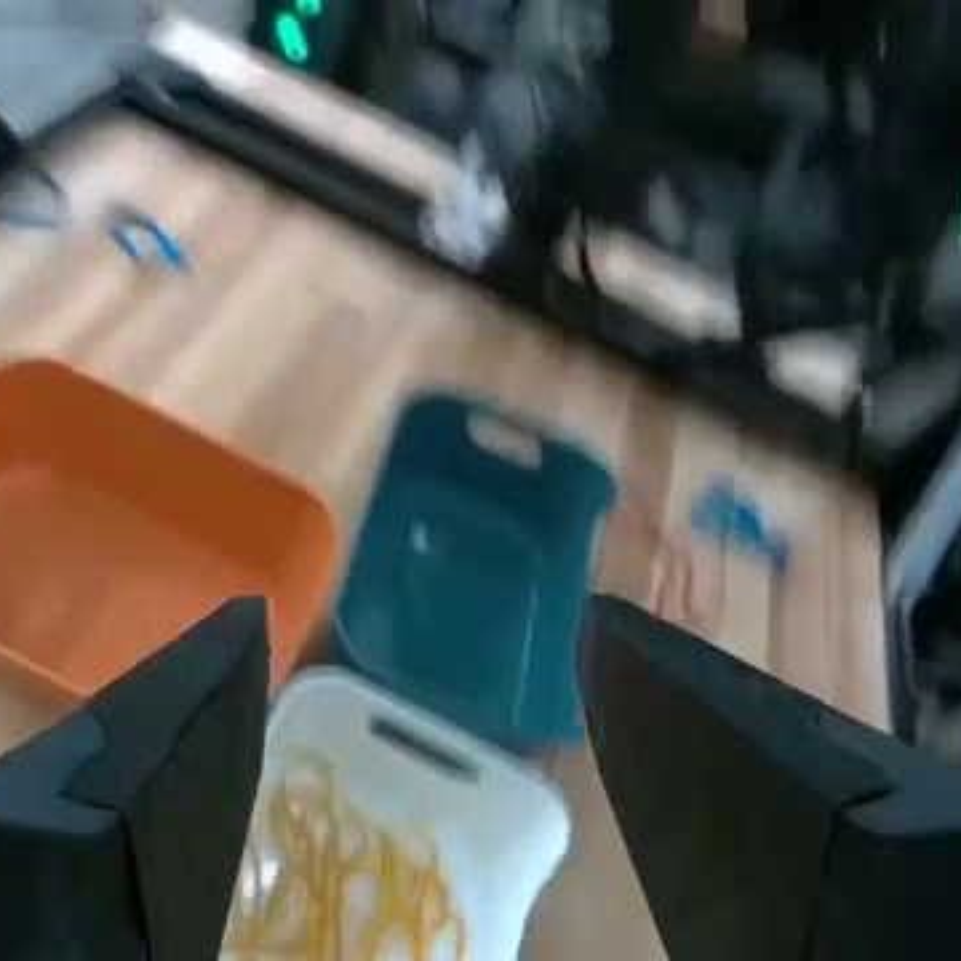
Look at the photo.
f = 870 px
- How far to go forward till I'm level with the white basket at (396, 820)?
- 255 mm
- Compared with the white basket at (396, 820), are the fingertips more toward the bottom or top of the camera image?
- top
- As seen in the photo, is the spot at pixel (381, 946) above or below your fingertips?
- below
